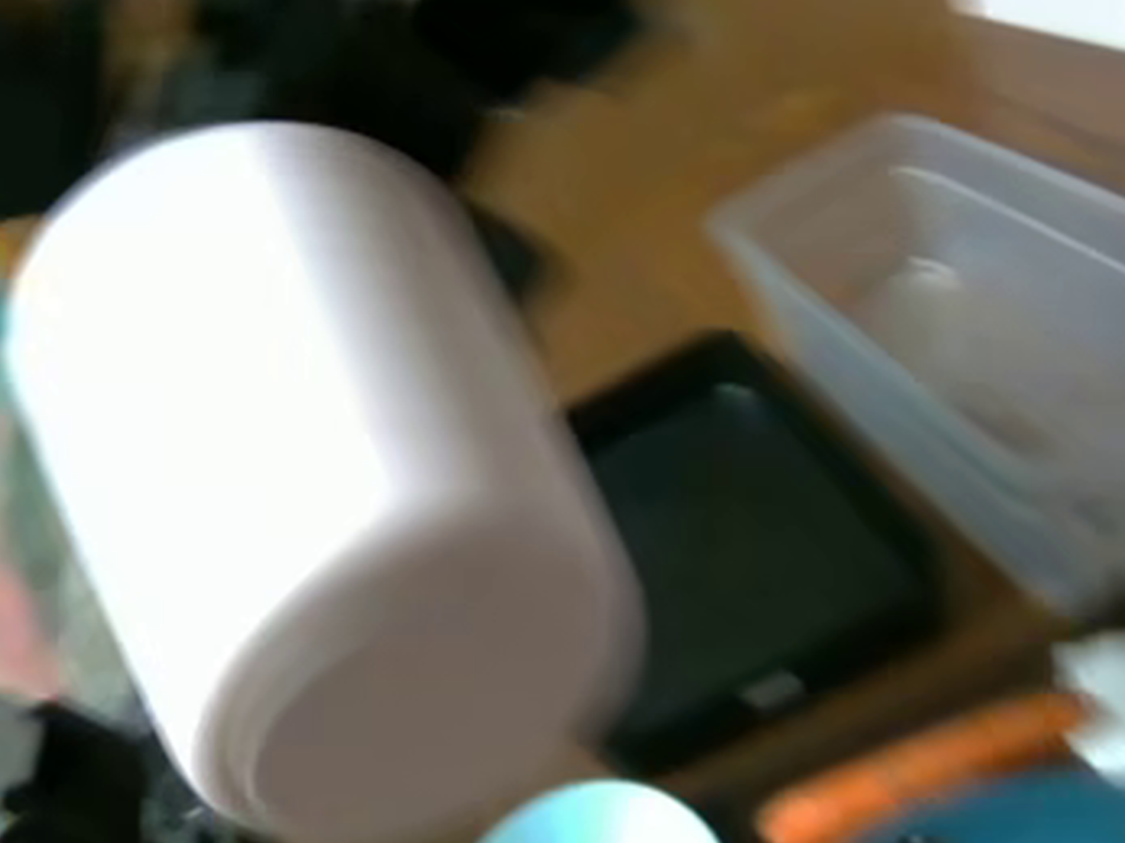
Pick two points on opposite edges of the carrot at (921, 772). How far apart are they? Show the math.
Physical size ~ 13.1 cm
Endpoints: (766, 840), (1078, 704)
Size in pixels = sqrt((1078 - 766)**2 + (840 - 704)**2) = 340 px
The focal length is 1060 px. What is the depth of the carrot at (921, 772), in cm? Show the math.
Distance from the camera = focal length * physical size / size in pixels = 1060 * 13.1 / 340 = 40.8 cm
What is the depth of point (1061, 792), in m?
0.351
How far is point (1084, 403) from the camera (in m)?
0.522
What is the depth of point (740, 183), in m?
0.871
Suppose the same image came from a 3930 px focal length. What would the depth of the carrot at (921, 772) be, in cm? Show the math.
Distance from the camera = focal length * physical size / size in pixels = 3930 * 13.1 / 340 = 151.4 cm
